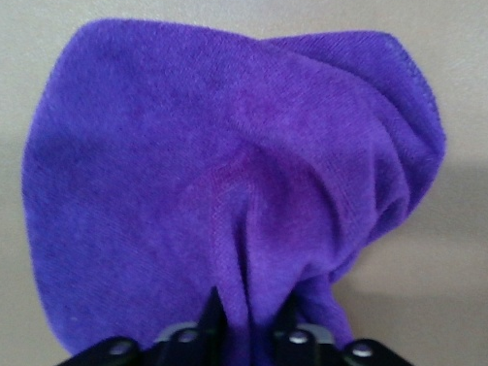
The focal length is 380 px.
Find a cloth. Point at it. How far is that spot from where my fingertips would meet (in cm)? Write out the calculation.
Where the fingertips would meet: at (255, 310), depth ~ 16.4 cm
Cloth: at (228, 173), depth ~ 13.8 cm
Forward = object depth - fingertip depth = 13.8 - 16.4 = -2.6 cm
Right of the fingertips ~ -0.8 cm
Down from the fingertips ~ -6.0 cm
Straight-line distance = sqrt(forward**2 + right**2 + down**2) = sqrt((-2.6)**2 + (-0.8)**2 + (-6.0)**2) = 6.6 cm
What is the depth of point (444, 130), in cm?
15.7
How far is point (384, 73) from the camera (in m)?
0.144
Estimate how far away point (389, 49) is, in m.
0.143
